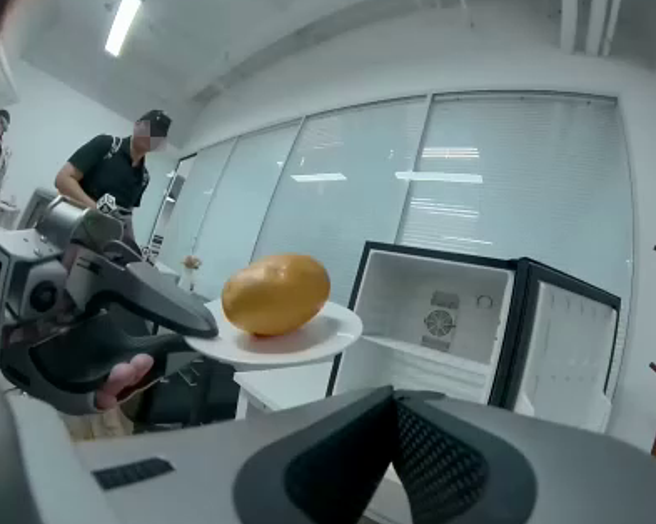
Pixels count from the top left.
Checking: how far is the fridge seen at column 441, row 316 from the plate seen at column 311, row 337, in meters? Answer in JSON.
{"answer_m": 0.617}
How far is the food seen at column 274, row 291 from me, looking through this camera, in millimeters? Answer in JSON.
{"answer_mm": 183}
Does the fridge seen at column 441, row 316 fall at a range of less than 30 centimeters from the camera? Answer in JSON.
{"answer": false}
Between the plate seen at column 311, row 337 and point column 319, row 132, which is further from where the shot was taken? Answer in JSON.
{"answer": "point column 319, row 132"}
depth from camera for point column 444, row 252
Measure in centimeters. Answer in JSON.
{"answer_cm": 54.2}
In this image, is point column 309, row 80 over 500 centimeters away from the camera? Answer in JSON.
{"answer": false}
